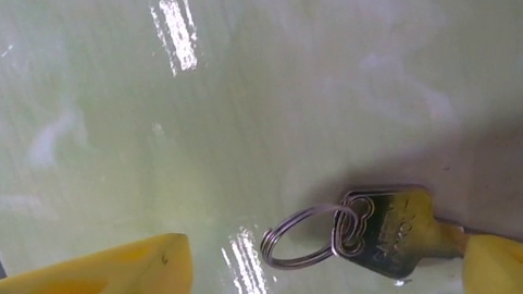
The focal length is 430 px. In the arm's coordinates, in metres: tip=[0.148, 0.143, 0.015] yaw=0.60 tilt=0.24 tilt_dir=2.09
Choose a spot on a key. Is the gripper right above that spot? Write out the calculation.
Key: pixel (398, 232)
Where the gripper would land: (326, 215)
Offset right in the image: about 0.017 m
Offset up in the image: about -0.003 m
Image right, in the arm's axes = (cos(yaw), sin(yaw)) = (cos(0.60), sin(0.60)) = (0.825, 0.565)
Image up, in the arm's axes = (-sin(yaw), cos(yaw)) = (-0.565, 0.825)
Move = offset right * image right + offset up * image up = 0.017 * (0.825, 0.565) + (-0.003) * (-0.565, 0.825) = (0.016, 0.007) m
New position = tip + move = (0.148, 0.143) + (0.016, 0.007) = (0.164, 0.150) m
Length of the move = sqrt(0.016^2 + 0.007^2) = 0.017 m
Lined up (within 0.02 m)? 0.017 < 0.02, so yes
